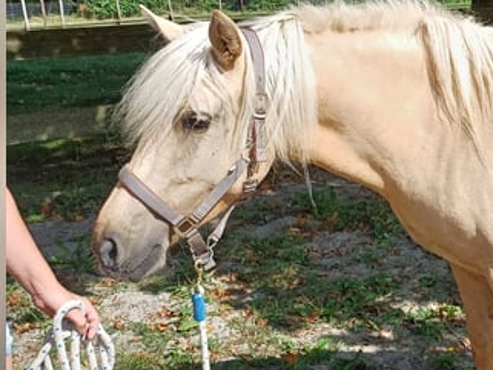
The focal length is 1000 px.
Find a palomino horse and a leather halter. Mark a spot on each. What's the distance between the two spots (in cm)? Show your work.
Palomino horse: pixel (324, 118), depth: about 217.0 cm
Leather halter: pixel (223, 185), depth: about 213.8 cm
Difference across the image: about 26.0 cm
Depth difference = 217.0 - 213.8 = 3.2 cm
Straight-line distance = sqrt(difference across the image^2 + depth difference^2) = sqrt(26.0^2 + 3.2^2) = 26.2 cm
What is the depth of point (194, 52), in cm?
212.3
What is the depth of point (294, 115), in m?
2.116
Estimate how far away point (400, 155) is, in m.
2.149
